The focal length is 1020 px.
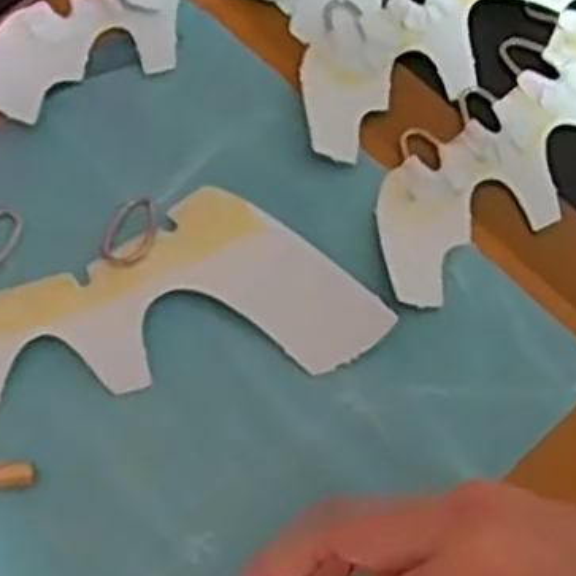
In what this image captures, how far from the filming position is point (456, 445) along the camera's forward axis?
14.81 inches

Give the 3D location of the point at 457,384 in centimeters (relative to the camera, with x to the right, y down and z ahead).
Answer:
(6.5, 3.7, 38.6)

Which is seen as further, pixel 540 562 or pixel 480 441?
pixel 480 441

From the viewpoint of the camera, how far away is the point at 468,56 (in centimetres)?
44.3

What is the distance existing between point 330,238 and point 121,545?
0.460 ft

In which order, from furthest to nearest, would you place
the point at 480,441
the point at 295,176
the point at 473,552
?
the point at 295,176 → the point at 480,441 → the point at 473,552

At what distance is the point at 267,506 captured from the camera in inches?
14.60

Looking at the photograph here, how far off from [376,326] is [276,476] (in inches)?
2.70

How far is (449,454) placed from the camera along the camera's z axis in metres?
0.38

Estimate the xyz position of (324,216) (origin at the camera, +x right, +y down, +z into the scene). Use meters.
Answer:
(0.015, -0.028, 0.409)

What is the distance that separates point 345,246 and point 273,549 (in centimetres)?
13.8

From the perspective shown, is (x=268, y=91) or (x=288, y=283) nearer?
(x=288, y=283)

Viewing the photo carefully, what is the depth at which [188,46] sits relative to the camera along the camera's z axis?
1.465ft

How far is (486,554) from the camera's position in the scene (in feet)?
0.88

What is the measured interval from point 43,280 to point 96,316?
29mm

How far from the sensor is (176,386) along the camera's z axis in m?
0.39

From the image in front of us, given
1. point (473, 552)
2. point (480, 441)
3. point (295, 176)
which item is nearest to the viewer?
point (473, 552)

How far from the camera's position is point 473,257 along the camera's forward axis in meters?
0.41

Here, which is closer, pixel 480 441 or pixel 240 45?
pixel 480 441

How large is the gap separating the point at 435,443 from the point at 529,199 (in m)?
0.11

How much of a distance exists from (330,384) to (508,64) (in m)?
0.17

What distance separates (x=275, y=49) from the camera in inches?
17.71

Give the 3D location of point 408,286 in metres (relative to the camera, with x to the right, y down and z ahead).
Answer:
(0.047, -0.001, 0.395)
